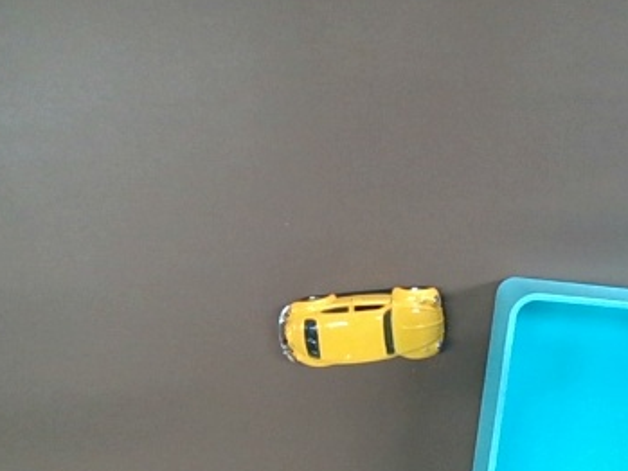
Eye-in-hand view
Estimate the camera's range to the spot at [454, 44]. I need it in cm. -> 45.0 cm
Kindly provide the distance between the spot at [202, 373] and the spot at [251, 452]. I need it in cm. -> 6.7 cm
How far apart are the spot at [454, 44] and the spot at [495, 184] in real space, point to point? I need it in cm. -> 9.5 cm
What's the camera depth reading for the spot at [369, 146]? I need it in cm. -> 46.4 cm
